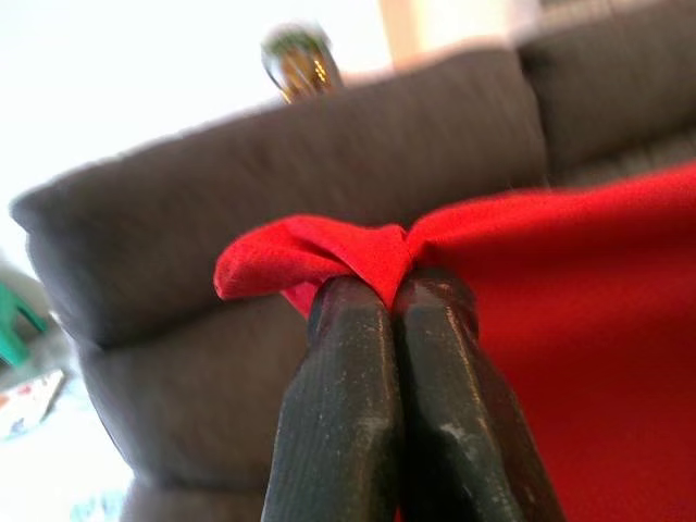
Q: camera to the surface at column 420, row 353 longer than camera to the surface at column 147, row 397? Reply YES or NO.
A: NO
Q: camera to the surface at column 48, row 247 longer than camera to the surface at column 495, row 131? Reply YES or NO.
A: NO
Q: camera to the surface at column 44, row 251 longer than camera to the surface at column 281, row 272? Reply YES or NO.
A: YES
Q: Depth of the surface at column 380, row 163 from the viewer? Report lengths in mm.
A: 529 millimeters
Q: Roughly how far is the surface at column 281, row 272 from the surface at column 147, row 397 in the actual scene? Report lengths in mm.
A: 497 millimeters
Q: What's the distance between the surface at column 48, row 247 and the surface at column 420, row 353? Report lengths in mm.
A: 532 millimeters
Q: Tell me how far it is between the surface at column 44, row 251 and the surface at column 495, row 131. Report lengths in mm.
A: 552 millimeters
